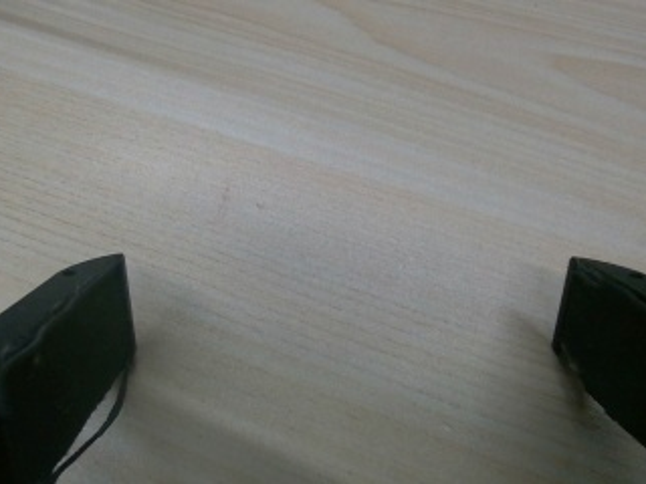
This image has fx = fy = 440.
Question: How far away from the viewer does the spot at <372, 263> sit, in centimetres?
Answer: Its depth is about 11cm.

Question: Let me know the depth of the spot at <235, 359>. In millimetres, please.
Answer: It's about 95mm away.

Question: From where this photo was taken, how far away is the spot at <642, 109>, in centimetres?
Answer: That's 13cm.

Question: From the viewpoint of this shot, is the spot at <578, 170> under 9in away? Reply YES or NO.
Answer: YES

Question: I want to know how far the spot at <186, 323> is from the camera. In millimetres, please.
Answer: Looks like 99mm.

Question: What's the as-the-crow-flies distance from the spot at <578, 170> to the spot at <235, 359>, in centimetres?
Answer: It's about 10cm.

